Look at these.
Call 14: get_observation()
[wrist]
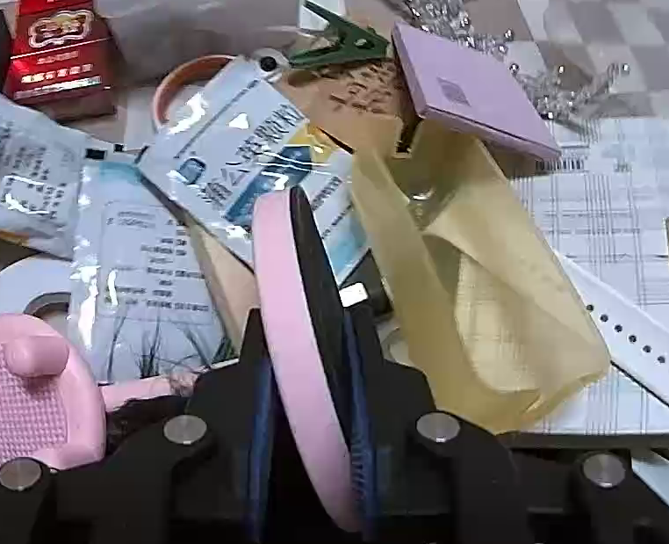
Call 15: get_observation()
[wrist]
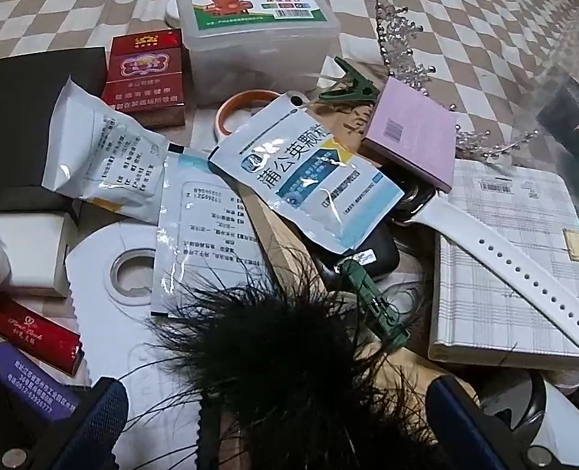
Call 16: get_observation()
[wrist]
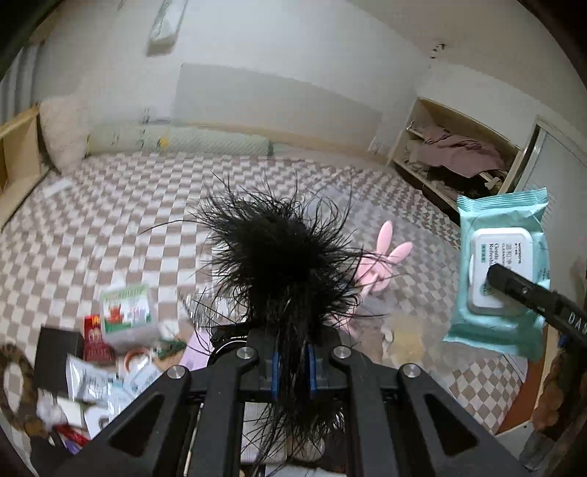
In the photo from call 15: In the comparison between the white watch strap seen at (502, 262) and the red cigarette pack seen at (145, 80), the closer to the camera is the white watch strap.
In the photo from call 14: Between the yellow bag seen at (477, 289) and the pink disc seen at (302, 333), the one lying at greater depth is the yellow bag.
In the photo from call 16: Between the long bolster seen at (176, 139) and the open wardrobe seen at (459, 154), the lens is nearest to the long bolster.
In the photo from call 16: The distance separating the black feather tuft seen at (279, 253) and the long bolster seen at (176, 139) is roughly 96 cm.
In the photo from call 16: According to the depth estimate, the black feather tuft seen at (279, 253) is 10 cm from the camera.
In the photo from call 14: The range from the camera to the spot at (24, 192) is 19 cm.
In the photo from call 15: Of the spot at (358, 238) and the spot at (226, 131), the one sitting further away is the spot at (226, 131).
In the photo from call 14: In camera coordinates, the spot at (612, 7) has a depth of 24 cm.
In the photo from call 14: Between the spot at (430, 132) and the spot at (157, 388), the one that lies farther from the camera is the spot at (430, 132).
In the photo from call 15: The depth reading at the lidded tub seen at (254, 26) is 19 cm.
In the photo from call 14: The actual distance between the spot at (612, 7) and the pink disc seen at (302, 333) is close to 26 cm.
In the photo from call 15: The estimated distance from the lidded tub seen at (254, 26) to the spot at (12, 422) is 26 cm.
